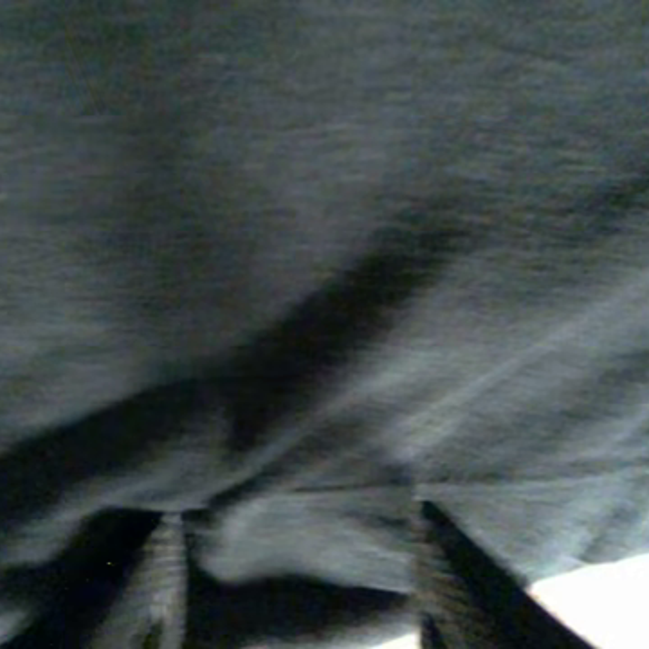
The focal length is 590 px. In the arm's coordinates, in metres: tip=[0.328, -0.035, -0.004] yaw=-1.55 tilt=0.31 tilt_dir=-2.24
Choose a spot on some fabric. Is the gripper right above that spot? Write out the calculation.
Fabric: at (262, 269)
Going straight down, the gripper lands at: (289, 513)
Gap right in the picture ≈ -0.002 m
Gap up in the picture ≈ 0.046 m
Picture right, in the arm's axes = (cos(yaw), sin(yaw)) = (cos(-1.55), sin(-1.55)) = (0.021, -1.000)
Picture up, in the arm's axes = (-sin(yaw), cos(yaw)) = (1.000, 0.021)
Move = gap right × picture right + gap up × picture up = -0.002 × (0.021, -1.000) + 0.046 × (1.000, 0.021) = (0.046, 0.003) m
New position = tip + move = (0.328, -0.035) + (0.046, 0.003) = (0.374, -0.032) m
Length of the move = √(0.046² + 0.003²) = 0.046 m
Lined up (within 0.02 m)? 0.046 ≥ 0.02, so no
